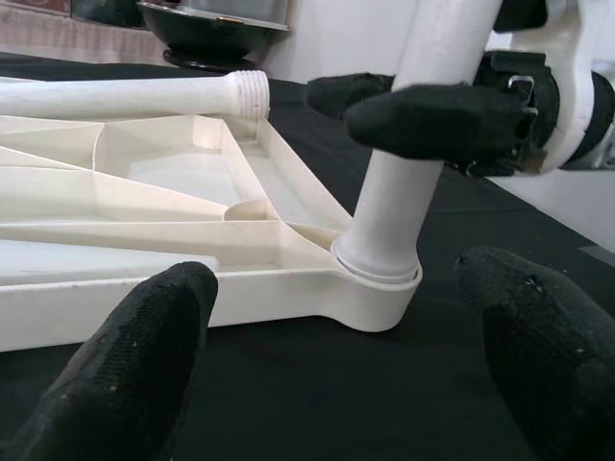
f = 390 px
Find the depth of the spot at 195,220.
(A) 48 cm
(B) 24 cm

(B)

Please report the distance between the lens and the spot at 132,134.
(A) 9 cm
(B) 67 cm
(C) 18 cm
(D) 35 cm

(D)

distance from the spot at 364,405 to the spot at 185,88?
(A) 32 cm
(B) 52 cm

(A)

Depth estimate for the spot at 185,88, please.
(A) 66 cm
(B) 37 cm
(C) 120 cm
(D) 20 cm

(B)

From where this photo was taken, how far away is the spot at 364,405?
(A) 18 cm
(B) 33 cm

(A)

